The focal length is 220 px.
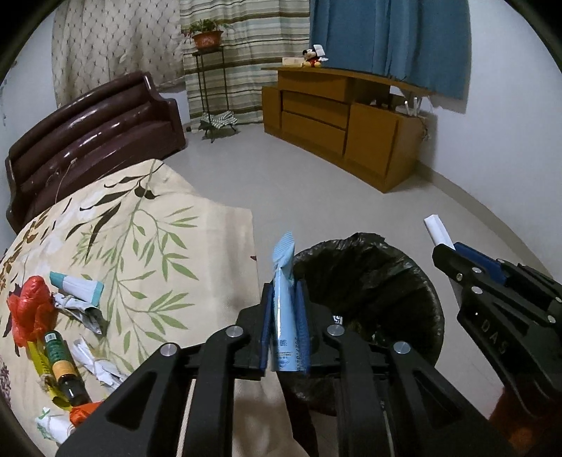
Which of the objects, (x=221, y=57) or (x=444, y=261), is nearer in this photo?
(x=444, y=261)

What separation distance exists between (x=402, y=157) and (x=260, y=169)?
933 millimetres

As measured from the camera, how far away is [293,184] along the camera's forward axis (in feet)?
4.242

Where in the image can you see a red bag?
(29, 306)

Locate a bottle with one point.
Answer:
(65,369)

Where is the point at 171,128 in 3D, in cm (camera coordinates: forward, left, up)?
(157.9, 101.6, 97.4)

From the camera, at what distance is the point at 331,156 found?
1.435 meters

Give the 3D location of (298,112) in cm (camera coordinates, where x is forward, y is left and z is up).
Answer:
(144.7, -10.5, 93.9)

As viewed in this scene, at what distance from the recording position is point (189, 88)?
1.807 meters

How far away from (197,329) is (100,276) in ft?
0.409

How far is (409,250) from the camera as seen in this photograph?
912mm

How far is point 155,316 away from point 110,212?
197mm

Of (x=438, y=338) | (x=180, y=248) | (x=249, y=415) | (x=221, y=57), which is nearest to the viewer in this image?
(x=249, y=415)

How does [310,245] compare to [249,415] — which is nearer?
[249,415]

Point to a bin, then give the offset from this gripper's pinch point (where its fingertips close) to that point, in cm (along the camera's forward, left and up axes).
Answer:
[368, 281], offset (18.1, -13.1, -3.5)

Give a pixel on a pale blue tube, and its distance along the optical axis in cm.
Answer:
(282,309), 9.7 cm

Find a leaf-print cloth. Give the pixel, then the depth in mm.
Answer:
[169,246], 168 mm

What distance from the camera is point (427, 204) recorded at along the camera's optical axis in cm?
116.3

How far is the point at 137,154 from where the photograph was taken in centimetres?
141.7

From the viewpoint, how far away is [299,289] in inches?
4.19

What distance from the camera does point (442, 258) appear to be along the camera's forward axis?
0.121 metres

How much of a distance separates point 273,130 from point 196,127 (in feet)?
3.137
